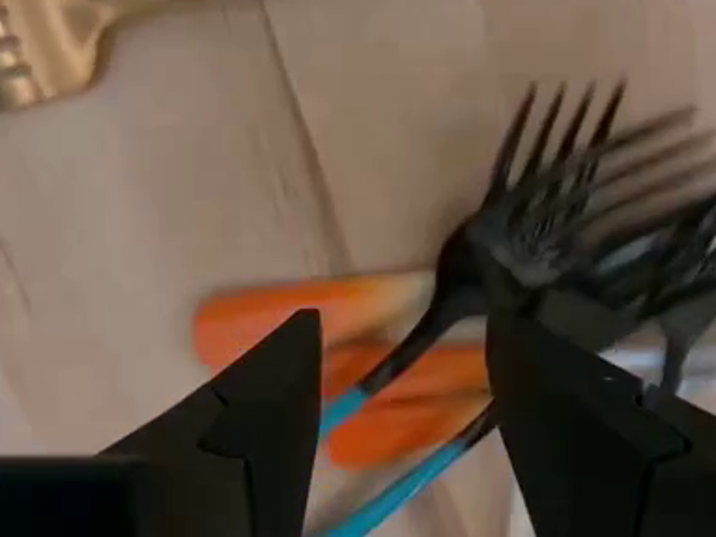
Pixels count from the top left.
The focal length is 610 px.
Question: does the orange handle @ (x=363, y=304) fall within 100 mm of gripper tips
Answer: Yes

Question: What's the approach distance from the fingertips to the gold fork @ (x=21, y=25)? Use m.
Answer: 0.039 m ahead.

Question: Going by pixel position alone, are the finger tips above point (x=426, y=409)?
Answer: Yes.

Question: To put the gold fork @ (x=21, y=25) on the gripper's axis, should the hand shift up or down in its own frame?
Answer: It's up.

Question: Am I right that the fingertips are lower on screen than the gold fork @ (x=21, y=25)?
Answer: Yes.

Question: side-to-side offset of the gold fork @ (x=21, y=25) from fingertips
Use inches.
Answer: Probably 3.2 in to the left.

